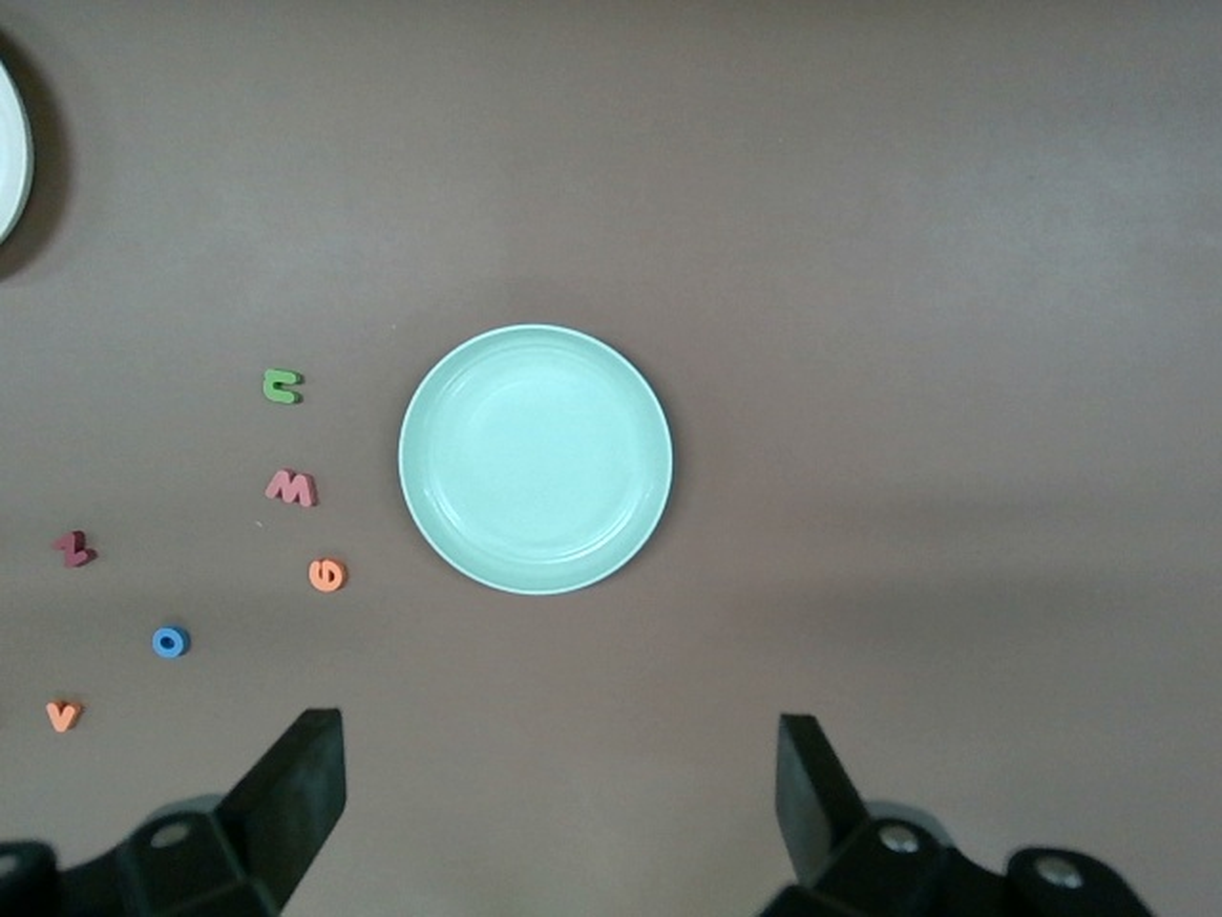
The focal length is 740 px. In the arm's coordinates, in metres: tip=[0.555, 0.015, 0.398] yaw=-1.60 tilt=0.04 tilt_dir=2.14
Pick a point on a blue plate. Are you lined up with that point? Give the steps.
Blue plate: pixel (537, 438)
Spot straight below the gripper: (611, 470)
Offset right in the image: about -0.055 m
Offset up in the image: about 0.024 m
Image right, in the arm's axes = (cos(yaw), sin(yaw)) = (cos(-1.60), sin(-1.60)) = (-0.029, -1.000)
Image up, in the arm's axes = (-sin(yaw), cos(yaw)) = (1.000, -0.029)
Move = offset right * image right + offset up * image up = -0.055 * (-0.029, -1.000) + 0.024 * (1.000, -0.029) = (0.026, 0.054) m
New position = tip + move = (0.555, 0.015) + (0.026, 0.054) = (0.581, 0.069) m
Length of the move = sqrt(0.026^2 + 0.054^2) = 0.060 m
Lined up (within 0.02 m)? 0.060 >= 0.02, so no
